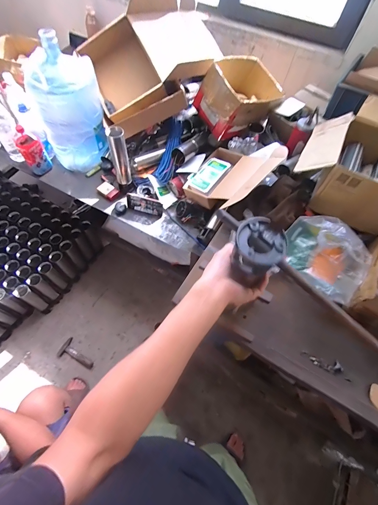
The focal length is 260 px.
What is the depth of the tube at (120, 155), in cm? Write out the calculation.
Opposite edges: (113, 125), (126, 186)
Actual size ≈ 25.5 cm
Apparent size = √((126 − 113)² + (186 − 125)²) = 62 px
Depth = focal length × actual size ÷ apparent size = 260 × 25.5 ÷ 62 = 106.9 cm
